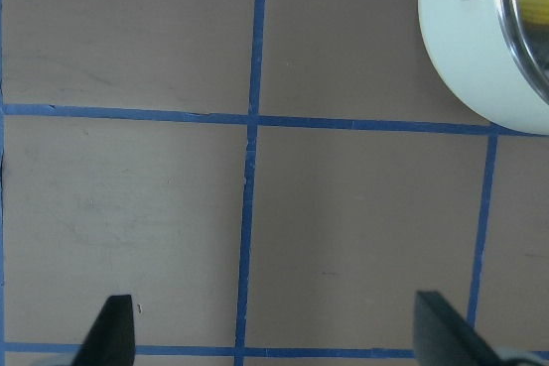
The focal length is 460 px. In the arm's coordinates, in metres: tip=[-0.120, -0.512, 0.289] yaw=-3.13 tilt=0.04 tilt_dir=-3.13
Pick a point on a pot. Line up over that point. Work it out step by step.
Pot: at (485, 48)
Going straight down, the gripper lands at: (235, 166)
Error right in the picture ≈ 0.177 m
Error up in the picture ≈ 0.103 m
Picture right, in the arm's axes = (cos(yaw), sin(yaw)) = (cos(-3.13), sin(-3.13)) = (-1.000, -0.012)
Picture up, in the arm's axes = (-sin(yaw), cos(yaw)) = (0.012, -1.000)
Move = error right * picture right + error up * picture up = 0.177 * (-1.000, -0.012) + 0.103 * (0.012, -1.000) = (-0.176, -0.105) m
Goal = tip + move = (-0.120, -0.512) + (-0.176, -0.105) = (-0.296, -0.617) m
Distance to move = sqrt((-0.176)^2 + (-0.105)^2) = 0.205 m
Already lined up (within 0.02 m)? 0.205 >= 0.02, so no
